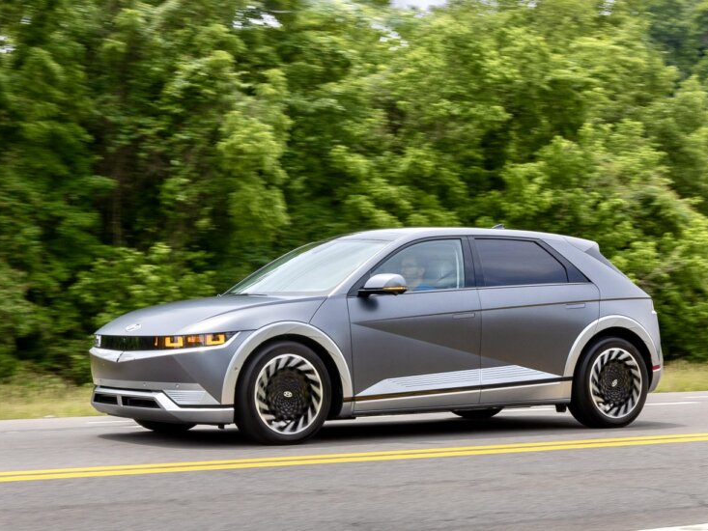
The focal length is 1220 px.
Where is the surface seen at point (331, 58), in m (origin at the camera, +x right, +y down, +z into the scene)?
(-0.46, -4.29, 25.27)

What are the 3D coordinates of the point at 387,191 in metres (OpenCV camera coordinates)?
(0.68, -1.49, 24.65)

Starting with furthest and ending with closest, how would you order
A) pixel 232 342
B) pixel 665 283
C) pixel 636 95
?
pixel 636 95
pixel 665 283
pixel 232 342

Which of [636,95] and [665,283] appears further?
[636,95]

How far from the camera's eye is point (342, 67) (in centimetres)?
2556

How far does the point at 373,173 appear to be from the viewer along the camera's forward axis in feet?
82.1

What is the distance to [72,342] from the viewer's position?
70.7 feet

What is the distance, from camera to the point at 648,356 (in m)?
10.9

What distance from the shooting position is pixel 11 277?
2073 cm

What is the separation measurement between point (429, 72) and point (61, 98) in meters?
8.84

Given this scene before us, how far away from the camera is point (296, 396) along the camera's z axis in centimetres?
892

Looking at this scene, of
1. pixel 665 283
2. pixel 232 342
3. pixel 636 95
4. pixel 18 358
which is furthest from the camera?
pixel 636 95

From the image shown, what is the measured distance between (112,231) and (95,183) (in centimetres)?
147

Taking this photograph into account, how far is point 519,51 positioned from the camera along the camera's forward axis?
28.3 meters

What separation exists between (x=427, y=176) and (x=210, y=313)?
1738 cm

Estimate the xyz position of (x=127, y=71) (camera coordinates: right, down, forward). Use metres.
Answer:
(-4.23, -3.63, 22.94)

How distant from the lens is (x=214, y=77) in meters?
22.5

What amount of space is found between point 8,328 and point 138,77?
17.8ft

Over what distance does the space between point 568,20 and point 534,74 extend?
9.73 meters

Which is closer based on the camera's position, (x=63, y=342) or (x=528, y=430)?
(x=528, y=430)

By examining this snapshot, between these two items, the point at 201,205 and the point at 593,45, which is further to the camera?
the point at 593,45

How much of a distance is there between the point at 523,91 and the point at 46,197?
11904 millimetres

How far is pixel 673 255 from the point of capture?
29.5 m
